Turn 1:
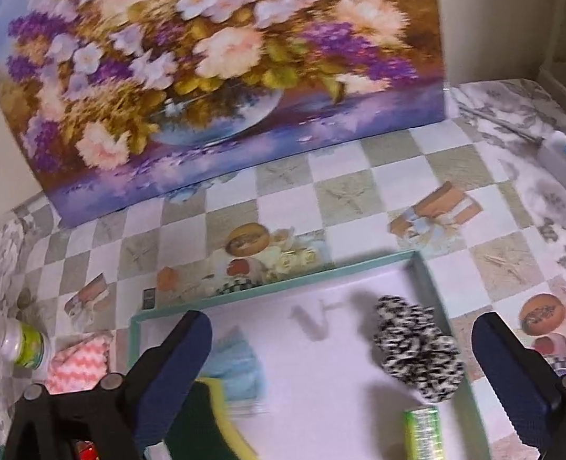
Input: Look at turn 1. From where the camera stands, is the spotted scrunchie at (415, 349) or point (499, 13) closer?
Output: the spotted scrunchie at (415, 349)
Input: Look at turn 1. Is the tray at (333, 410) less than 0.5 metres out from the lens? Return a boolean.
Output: true
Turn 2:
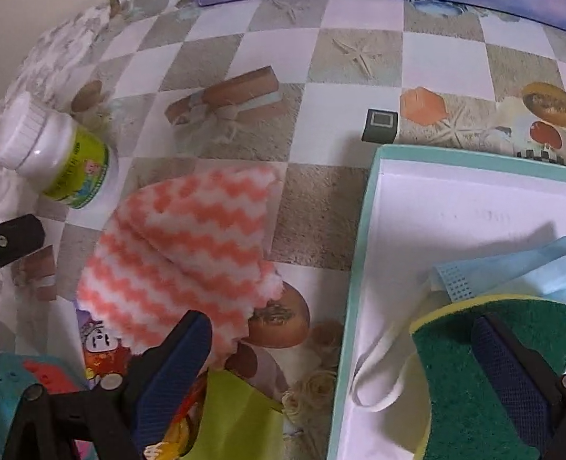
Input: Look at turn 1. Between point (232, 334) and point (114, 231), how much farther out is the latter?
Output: 0.121 metres
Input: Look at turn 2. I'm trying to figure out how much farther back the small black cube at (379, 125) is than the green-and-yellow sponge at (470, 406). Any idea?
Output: 0.087 metres
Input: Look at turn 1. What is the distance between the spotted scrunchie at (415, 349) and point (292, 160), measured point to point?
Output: 0.258 metres
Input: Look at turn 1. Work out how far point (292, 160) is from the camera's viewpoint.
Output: 0.386 metres
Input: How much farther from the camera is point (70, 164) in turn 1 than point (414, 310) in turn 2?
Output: 0.225 metres
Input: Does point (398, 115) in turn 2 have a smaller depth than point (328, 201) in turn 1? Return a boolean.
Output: true
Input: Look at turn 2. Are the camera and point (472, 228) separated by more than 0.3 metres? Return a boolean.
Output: false
